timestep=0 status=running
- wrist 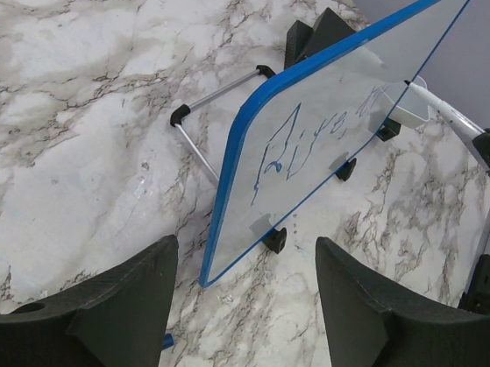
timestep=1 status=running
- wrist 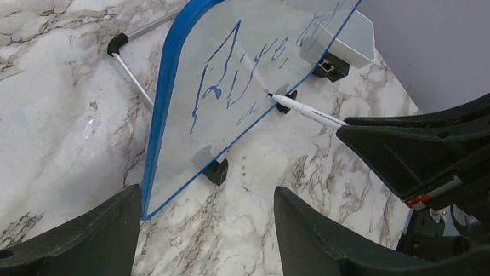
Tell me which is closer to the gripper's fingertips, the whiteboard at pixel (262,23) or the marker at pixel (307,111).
the whiteboard
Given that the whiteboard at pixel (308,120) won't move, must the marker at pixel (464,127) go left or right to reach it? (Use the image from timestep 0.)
left
